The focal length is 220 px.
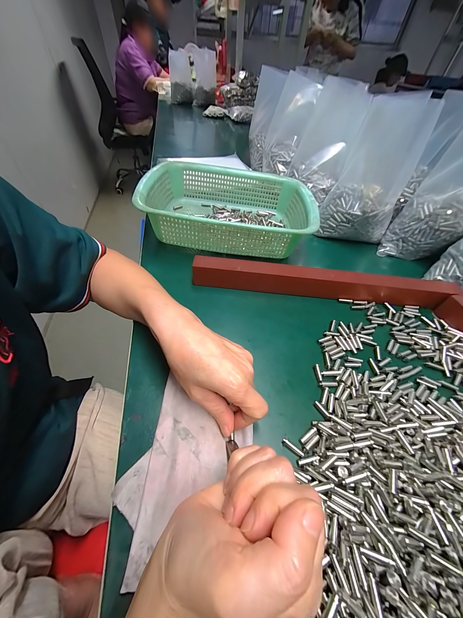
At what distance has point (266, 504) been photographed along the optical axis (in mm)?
111

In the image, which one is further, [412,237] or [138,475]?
[412,237]

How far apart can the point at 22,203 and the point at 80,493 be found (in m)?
0.385

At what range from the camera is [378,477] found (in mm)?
190

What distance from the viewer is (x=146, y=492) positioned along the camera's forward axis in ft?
0.576

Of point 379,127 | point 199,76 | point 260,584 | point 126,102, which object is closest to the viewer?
point 260,584

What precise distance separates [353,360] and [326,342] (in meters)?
0.037

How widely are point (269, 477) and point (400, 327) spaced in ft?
0.967

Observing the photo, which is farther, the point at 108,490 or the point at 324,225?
the point at 324,225

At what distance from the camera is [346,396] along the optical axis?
0.242 m

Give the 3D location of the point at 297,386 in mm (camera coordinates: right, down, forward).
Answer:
(75, 88, 252)

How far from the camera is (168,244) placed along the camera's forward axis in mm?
391

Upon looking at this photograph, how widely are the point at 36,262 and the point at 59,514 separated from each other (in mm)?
357

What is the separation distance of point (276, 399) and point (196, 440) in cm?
9.1

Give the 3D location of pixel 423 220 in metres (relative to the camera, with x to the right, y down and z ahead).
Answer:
(0.335, -0.154, 0.386)

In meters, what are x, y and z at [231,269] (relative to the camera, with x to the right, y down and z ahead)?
(0.000, -0.057, 0.317)

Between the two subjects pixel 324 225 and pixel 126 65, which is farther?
pixel 126 65

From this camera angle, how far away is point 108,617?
138 millimetres

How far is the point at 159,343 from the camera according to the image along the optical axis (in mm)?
202

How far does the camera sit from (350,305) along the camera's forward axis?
34.1cm

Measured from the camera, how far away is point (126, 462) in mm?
190

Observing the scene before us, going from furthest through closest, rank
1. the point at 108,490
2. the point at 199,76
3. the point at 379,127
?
the point at 199,76, the point at 379,127, the point at 108,490

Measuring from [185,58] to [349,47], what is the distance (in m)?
1.428
